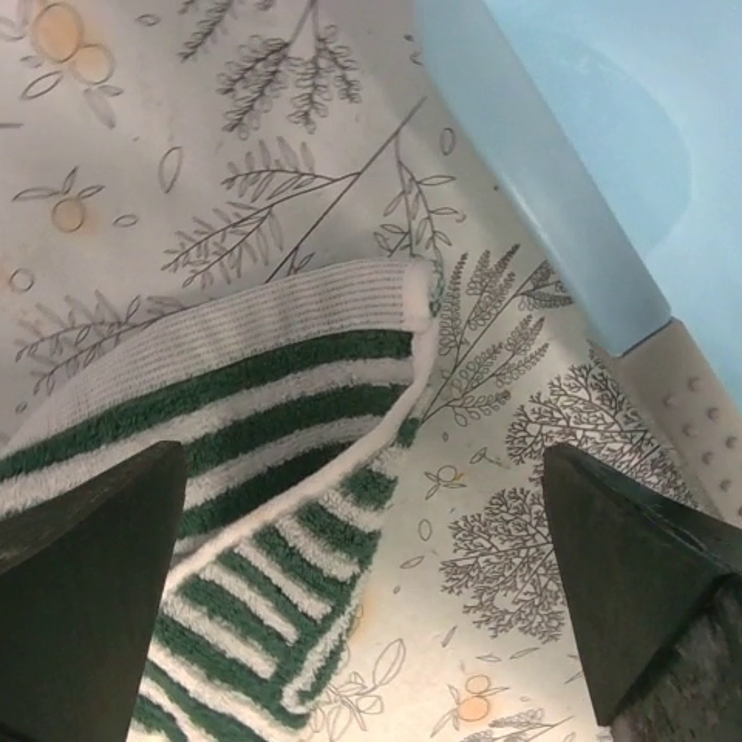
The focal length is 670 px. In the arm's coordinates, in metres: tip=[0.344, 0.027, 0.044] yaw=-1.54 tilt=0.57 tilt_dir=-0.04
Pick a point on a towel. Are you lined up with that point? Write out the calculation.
Towel: pixel (275, 377)
Spot straight below the gripper: (358, 409)
Offset right in the image ≈ -0.023 m
Offset up in the image ≈ 0.007 m
Image right, in the arm's axes = (cos(yaw), sin(yaw)) = (cos(-1.54), sin(-1.54)) = (0.031, -1.000)
Image up, in the arm's axes = (-sin(yaw), cos(yaw)) = (1.000, 0.031)
Move = offset right × image right + offset up × image up = -0.023 × (0.031, -1.000) + 0.007 × (1.000, 0.031) = (0.006, 0.023) m
Goal = tip + move = (0.344, 0.027) + (0.006, 0.023) = (0.350, 0.050) m
Distance to move = √(0.006² + 0.023²) = 0.024 m
Lined up (within 0.02 m)? 0.024 ≥ 0.02, so no
